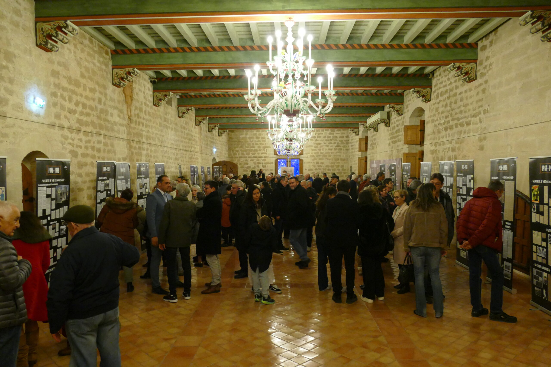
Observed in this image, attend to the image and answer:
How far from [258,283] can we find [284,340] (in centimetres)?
116

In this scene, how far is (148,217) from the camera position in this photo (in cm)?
476

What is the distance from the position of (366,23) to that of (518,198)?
11.7 ft

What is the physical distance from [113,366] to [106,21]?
426 cm

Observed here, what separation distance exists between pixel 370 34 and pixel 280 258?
14.2 ft

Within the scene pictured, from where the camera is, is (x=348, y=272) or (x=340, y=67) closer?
(x=348, y=272)

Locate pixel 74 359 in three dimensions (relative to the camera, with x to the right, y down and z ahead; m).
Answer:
(-1.27, 1.11, 2.22)

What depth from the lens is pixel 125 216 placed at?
4746mm

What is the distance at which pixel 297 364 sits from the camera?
3.04 m

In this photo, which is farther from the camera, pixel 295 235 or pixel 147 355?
pixel 295 235

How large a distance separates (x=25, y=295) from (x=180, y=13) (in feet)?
11.5

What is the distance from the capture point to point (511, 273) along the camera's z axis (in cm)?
485

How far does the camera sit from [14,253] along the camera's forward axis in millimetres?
2270

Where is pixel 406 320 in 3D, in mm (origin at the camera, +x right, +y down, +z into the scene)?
(1472, 1543, 3955)

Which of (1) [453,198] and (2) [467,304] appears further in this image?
(1) [453,198]

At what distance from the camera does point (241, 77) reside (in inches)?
351

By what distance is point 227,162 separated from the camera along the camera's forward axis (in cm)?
1764

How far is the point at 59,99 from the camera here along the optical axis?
5129 mm

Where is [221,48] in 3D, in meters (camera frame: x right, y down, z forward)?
(-0.98, -2.48, 6.43)

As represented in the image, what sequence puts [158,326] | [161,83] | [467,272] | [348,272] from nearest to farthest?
[158,326] → [348,272] → [467,272] → [161,83]

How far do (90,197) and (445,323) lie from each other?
5569 mm

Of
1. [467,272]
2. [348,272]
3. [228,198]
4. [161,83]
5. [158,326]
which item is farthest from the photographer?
[161,83]

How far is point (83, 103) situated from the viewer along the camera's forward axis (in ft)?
18.9
